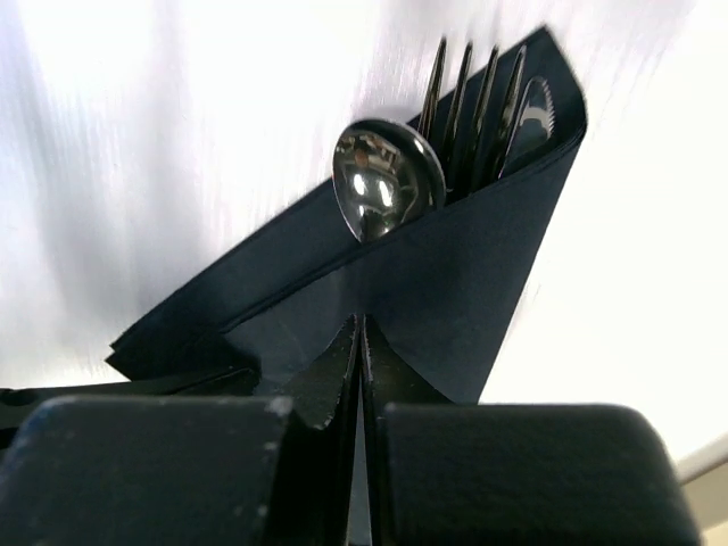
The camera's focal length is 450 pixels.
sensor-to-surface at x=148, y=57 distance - 6 inches.
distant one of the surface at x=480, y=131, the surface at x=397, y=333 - The surface at x=397, y=333.
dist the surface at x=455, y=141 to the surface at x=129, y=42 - 4 inches.
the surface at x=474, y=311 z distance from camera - 6 inches.
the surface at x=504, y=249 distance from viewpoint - 5 inches.
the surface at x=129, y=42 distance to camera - 6 inches.
